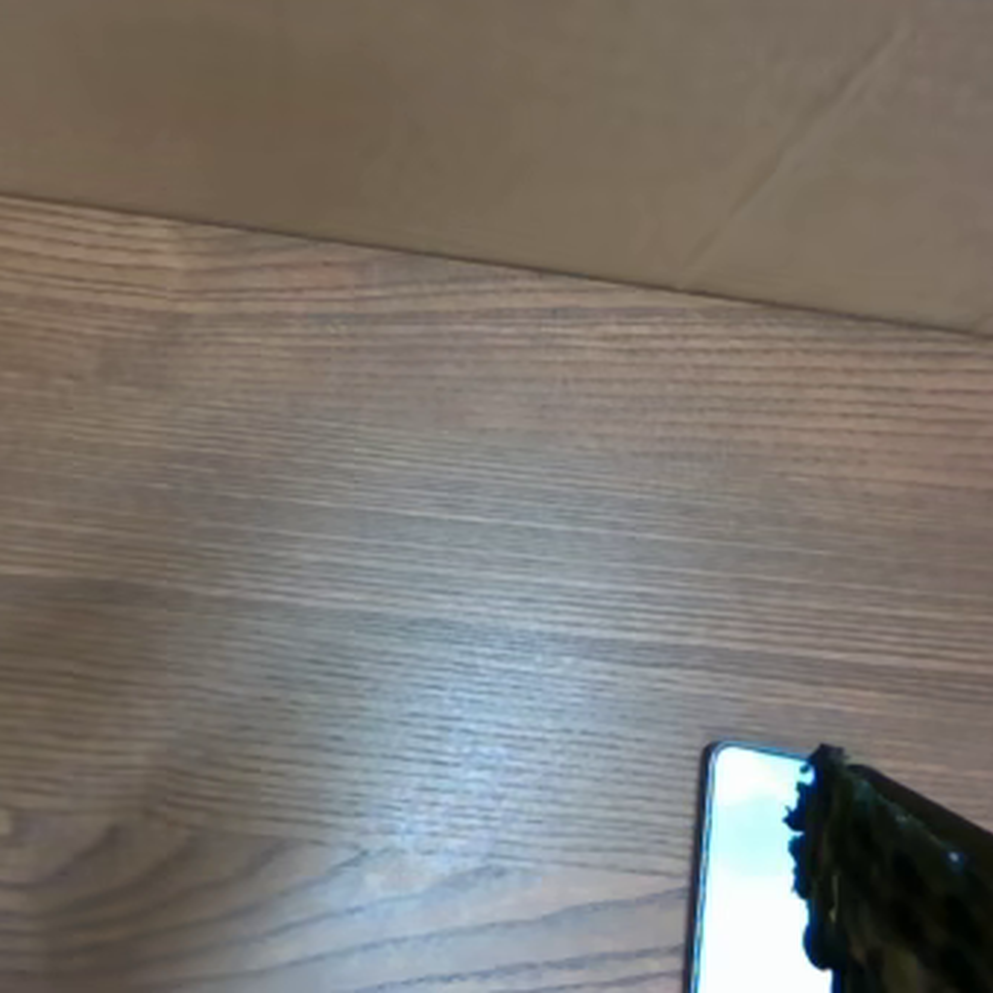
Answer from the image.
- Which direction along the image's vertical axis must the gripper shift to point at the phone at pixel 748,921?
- Down, in its own frame.
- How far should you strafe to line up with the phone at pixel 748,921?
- Roughly 14.9 cm to the right for the phone at pixel 748,921.
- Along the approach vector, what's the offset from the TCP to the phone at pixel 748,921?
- Looks like 17.7 cm.
